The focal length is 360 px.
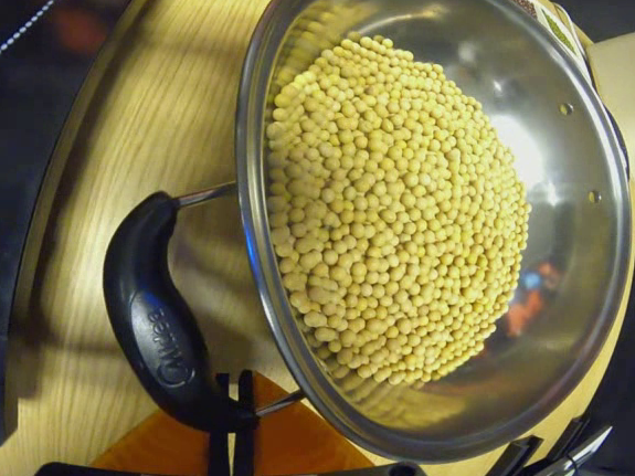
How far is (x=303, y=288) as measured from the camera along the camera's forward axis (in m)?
0.144

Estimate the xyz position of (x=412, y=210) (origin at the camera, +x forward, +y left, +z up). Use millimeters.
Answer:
(168, -47, 15)

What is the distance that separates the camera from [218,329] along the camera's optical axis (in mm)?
145

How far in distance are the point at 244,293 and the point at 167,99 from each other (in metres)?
0.105

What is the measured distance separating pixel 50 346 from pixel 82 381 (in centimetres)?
2.3

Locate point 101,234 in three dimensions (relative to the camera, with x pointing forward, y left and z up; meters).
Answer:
(0.122, 0.087, 0.001)

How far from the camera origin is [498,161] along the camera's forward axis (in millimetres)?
201

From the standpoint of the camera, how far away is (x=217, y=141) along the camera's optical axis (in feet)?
0.472

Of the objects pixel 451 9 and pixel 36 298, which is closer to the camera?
pixel 36 298

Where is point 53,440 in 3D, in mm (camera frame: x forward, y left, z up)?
(106, 118, -117)

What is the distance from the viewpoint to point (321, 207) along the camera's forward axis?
0.488 ft

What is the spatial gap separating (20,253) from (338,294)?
12.4 cm

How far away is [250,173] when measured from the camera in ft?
0.260

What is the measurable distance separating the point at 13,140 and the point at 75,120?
0.024 meters

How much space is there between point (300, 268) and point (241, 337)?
0.045m

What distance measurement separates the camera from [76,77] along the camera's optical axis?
8.6 cm

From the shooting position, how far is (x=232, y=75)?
5.82 inches

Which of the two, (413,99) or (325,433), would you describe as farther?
(413,99)

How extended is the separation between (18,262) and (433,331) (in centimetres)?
18.7

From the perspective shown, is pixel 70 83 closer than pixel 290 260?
Yes

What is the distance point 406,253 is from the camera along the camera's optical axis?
0.166m
